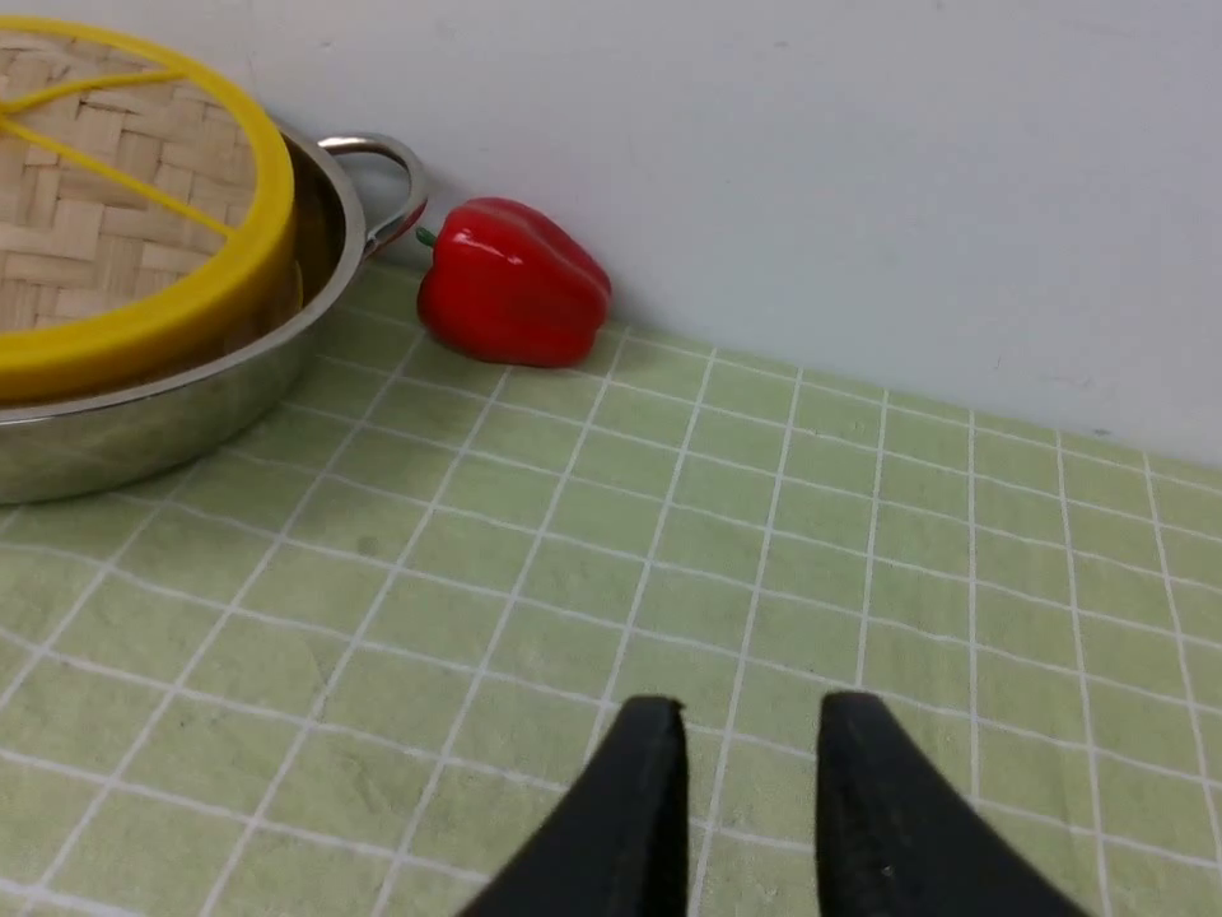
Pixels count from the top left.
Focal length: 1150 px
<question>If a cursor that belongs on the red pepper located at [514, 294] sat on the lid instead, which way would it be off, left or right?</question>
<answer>Left</answer>
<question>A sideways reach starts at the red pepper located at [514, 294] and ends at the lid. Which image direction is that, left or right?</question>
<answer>Left</answer>
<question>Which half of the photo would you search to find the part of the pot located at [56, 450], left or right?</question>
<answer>Left</answer>
